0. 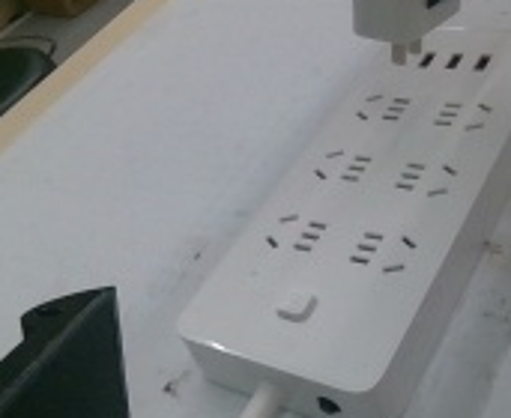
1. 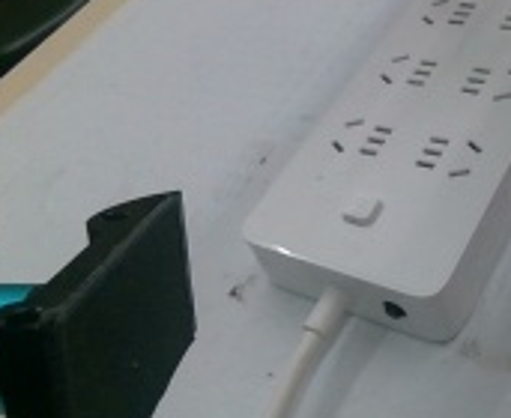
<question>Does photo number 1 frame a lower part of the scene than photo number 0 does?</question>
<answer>yes</answer>
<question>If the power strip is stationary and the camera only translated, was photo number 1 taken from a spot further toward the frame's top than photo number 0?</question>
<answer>no</answer>
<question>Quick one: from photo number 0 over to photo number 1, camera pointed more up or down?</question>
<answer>down</answer>
